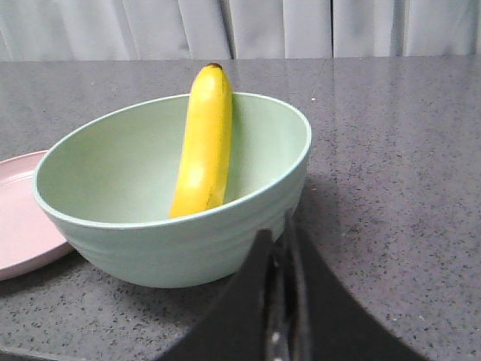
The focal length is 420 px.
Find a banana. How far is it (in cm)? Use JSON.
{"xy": [205, 148], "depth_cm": 34.6}
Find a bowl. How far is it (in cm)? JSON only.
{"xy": [165, 244], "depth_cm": 24.5}
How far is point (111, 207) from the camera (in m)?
0.361
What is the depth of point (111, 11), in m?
0.845
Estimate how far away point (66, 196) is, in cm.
31.9
